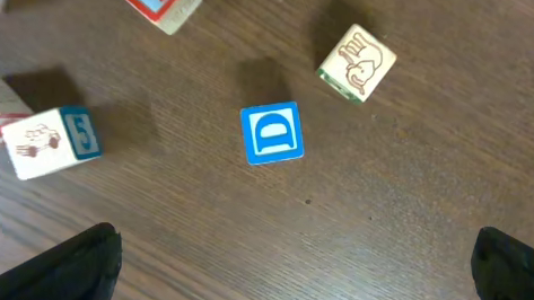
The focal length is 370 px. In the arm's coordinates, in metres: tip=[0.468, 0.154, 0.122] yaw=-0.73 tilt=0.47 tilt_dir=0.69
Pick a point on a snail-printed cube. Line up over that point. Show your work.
Snail-printed cube: pixel (51, 140)
Spot straight below the gripper: (279, 175)
Offset right in the image ≈ -0.116 m
Offset up in the image ≈ 0.022 m
Image right, in the arm's axes = (cos(yaw), sin(yaw)) = (cos(-0.73), sin(-0.73)) = (0.745, -0.667)
Image up, in the arm's axes = (-sin(yaw), cos(yaw)) = (0.667, 0.745)
Move = offset right × image right + offset up × image up = -0.116 × (0.745, -0.667) + 0.022 × (0.667, 0.745) = (-0.072, 0.094) m
New position = tip + move = (0.468, 0.154) + (-0.072, 0.094) = (0.396, 0.248) m
Length of the move = √((-0.072)² + 0.094²) = 0.118 m
Lined up before moving (within 0.02 m)? 0.118 ≥ 0.02, so no
